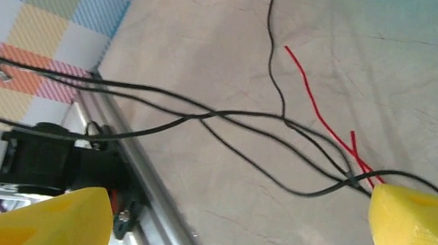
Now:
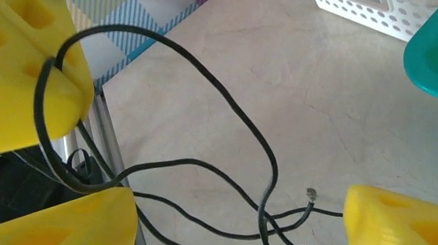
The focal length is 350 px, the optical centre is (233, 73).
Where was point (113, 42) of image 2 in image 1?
[92, 29]
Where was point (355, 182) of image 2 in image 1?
[279, 53]
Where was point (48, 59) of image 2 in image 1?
moved
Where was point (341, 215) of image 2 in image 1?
[273, 82]
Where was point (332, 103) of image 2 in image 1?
out of view
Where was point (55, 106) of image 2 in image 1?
moved
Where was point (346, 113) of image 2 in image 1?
[264, 2]
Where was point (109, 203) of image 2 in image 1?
on the gripper
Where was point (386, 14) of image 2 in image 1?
out of view
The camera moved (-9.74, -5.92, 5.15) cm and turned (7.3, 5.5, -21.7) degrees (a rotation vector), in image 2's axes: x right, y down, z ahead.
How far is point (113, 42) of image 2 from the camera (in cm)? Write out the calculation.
Match in image 1: (92, 29)
Lens distortion: small
With the camera's turn undone = (92, 29) rotated by (-7.3, -5.5, 21.7) degrees = (74, 15)
Parallax in x = 74 - 113 = -39 px
Pixels from centre = 74 - 233 = -159 px
Depth = (focal length * move right - pixels from centre * move ahead) / parallax = (350 * (-9.74) - (-159) * 5.15) / (-39) = (-3409 - (-818.85)) / (-39) = -2590.15 / (-39) = 66.4 cm
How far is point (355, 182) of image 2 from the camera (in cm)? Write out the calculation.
Match in image 1: (279, 53)
Lens distortion: small
With the camera's turn undone = (279, 53) rotated by (-7.3, -5.5, 21.7) degrees = (242, 109)
Parallax in x = 242 - 355 = -113 px
Pixels from centre = 242 - 233 = 9 px
Depth = (focal length * move right - pixels from centre * move ahead) / parallax = (350 * (-9.74) - 9 * 5.15) / (-113) = (-3409 - 46.35) / (-113) = -3455.35 / (-113) = 30.6 cm
